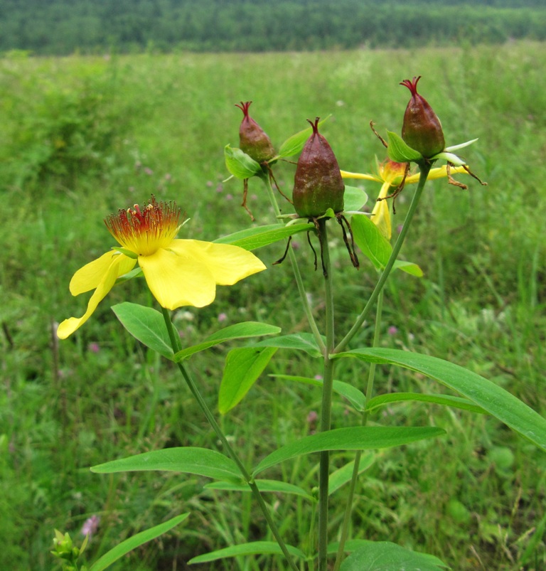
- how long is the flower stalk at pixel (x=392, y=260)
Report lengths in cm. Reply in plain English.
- 6 cm or so.
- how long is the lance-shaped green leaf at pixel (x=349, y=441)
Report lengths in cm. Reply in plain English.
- 5 cm or so.
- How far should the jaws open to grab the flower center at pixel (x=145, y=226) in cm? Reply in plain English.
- About 2 cm.
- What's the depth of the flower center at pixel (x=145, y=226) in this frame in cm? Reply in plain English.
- It's roughly 23 cm from the lens.
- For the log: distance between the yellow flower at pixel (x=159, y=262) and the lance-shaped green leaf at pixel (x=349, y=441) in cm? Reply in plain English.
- Approximately 7 cm.
